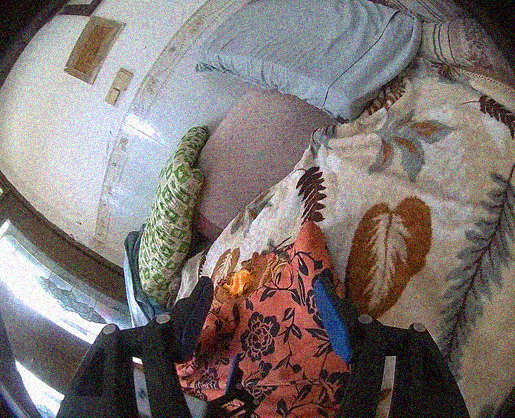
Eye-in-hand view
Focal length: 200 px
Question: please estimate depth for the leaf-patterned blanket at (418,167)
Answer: Somewhere near 7.2 inches.

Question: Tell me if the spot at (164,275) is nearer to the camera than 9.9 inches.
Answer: no

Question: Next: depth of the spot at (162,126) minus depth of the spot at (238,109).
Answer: It's 7.3 inches farther away.

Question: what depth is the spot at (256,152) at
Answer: 18.2 inches or so.

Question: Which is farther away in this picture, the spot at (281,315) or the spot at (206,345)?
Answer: Farther: the spot at (206,345)

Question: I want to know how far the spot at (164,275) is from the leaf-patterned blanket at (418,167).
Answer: They're about 27.6 inches apart.

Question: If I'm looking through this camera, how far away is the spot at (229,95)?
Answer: Maybe 24.3 inches.

